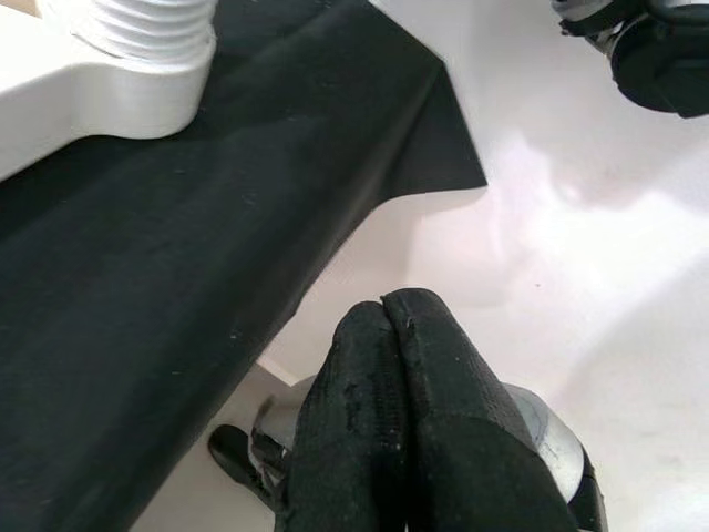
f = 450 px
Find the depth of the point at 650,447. 0.571 m
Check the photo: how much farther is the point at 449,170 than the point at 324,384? 0.348 m
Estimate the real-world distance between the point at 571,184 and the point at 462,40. 0.157 m
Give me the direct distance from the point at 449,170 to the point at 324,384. 0.376 m
